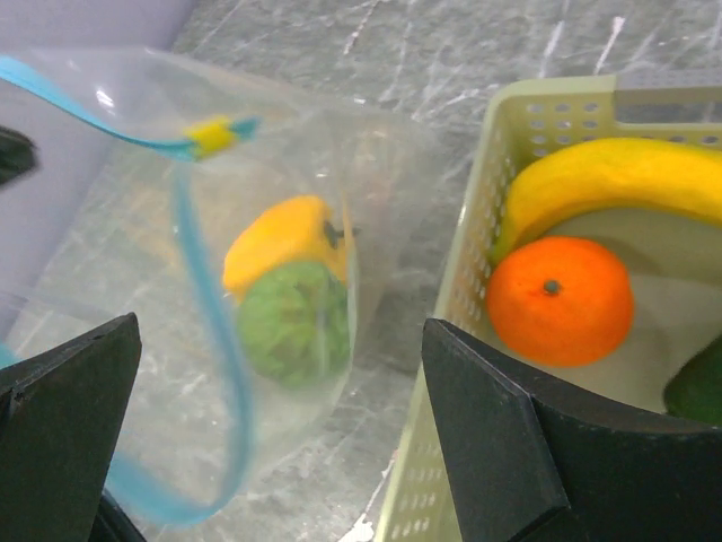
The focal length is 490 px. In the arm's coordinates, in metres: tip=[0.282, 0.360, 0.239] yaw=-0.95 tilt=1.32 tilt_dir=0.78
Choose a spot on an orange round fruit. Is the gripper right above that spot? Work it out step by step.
Orange round fruit: pixel (558, 287)
Going straight down, the gripper lands at: (465, 411)
Error right in the picture: about 0.073 m
Error up in the picture: about 0.051 m
Picture right, in the arm's axes = (cos(yaw), sin(yaw)) = (cos(-0.95), sin(-0.95)) = (0.582, -0.813)
Picture up, in the arm's axes = (-sin(yaw), cos(yaw)) = (0.813, 0.582)
Move = error right * picture right + error up * picture up = 0.073 * (0.582, -0.813) + 0.051 * (0.813, 0.582) = (0.084, -0.030) m
Goal = tip + move = (0.282, 0.360) + (0.084, -0.030) = (0.366, 0.330) m
Length of the move = sqrt(0.084^2 + (-0.030)^2) = 0.089 m
Lined up (within 0.02 m)? 0.089 >= 0.02, so no
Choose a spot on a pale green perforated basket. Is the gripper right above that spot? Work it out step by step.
Pale green perforated basket: pixel (548, 113)
Going straight down, the gripper lands at: (465, 411)
Error right in the picture: about 0.088 m
Error up in the picture: about 0.162 m
Picture right, in the arm's axes = (cos(yaw), sin(yaw)) = (cos(-0.95), sin(-0.95)) = (0.582, -0.813)
Picture up, in the arm's axes = (-sin(yaw), cos(yaw)) = (0.813, 0.582)
Move = error right * picture right + error up * picture up = 0.088 * (0.582, -0.813) + 0.162 * (0.813, 0.582) = (0.183, 0.023) m
Goal = tip + move = (0.282, 0.360) + (0.183, 0.023) = (0.465, 0.383) m
Length of the move = sqrt(0.183^2 + 0.023^2) = 0.184 m
Lined up (within 0.02 m)? 0.184 >= 0.02, so no
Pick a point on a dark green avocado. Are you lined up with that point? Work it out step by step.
Dark green avocado: pixel (718, 390)
Going straight down, the gripper lands at: (465, 411)
Error right in the picture: about 0.129 m
Error up in the picture: about -0.003 m
Picture right, in the arm's axes = (cos(yaw), sin(yaw)) = (cos(-0.95), sin(-0.95)) = (0.582, -0.813)
Picture up, in the arm's axes = (-sin(yaw), cos(yaw)) = (0.813, 0.582)
Move = error right * picture right + error up * picture up = 0.129 * (0.582, -0.813) + (-0.003) * (0.813, 0.582) = (0.073, -0.107) m
Goal = tip + move = (0.282, 0.360) + (0.073, -0.107) = (0.355, 0.253) m
Length of the move = sqrt(0.073^2 + (-0.107)^2) = 0.130 m
Lined up (within 0.02 m)? 0.130 >= 0.02, so no
